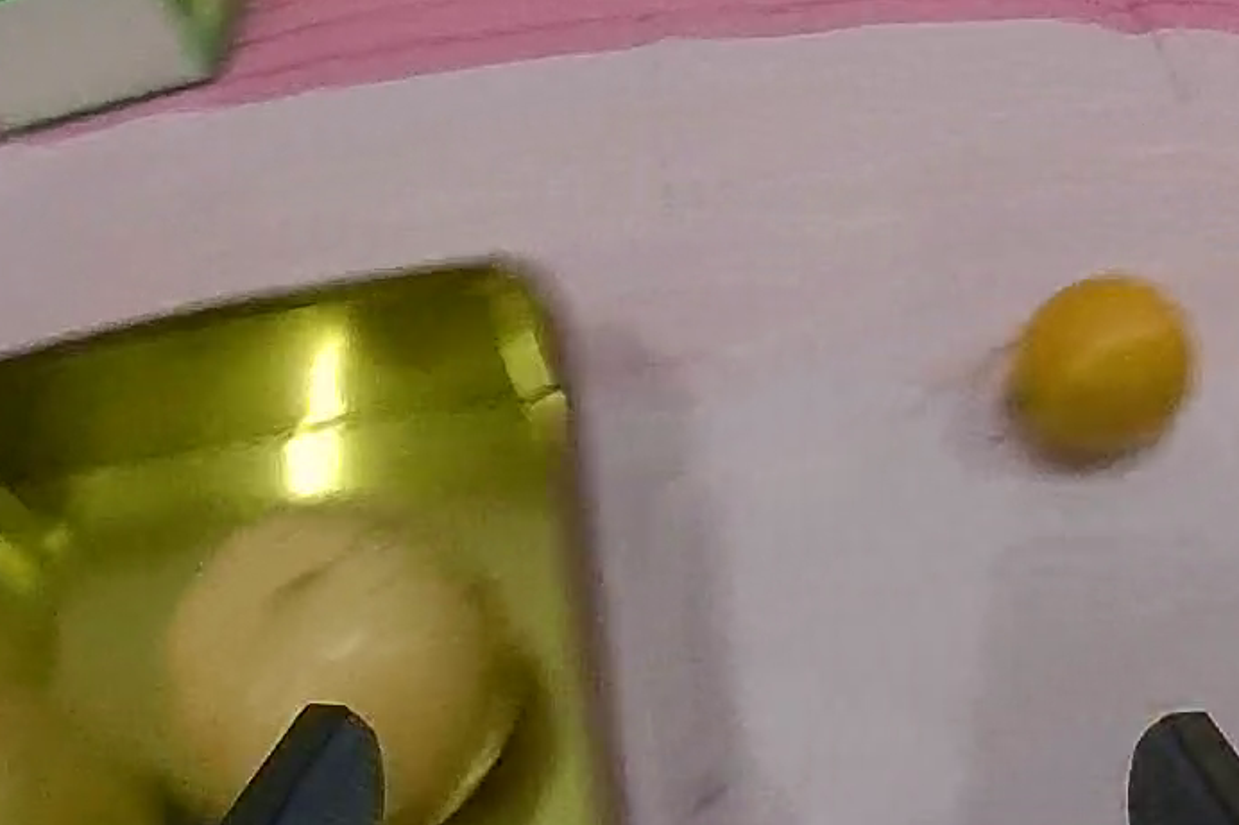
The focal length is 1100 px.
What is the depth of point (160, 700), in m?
0.20
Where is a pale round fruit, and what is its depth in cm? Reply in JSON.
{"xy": [303, 611], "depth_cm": 16.6}
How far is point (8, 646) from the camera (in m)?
0.21
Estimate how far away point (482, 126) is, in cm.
29.6
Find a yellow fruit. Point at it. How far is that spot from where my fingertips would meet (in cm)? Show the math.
Where the fingertips would meet: pixel (749, 706), depth ≈ 13.1 cm
Yellow fruit: pixel (1100, 376), depth ≈ 20.9 cm
Ahead = object depth - fingertip depth = 20.9 - 13.1 = 7.8 cm
Right of the fingertips ≈ 6.9 cm
Down from the fingertips ≈ -4.3 cm
Distance = √(ahead² + right² + down²) = √(7.8² + 6.9² + (-4.3)²) = 11.3 cm
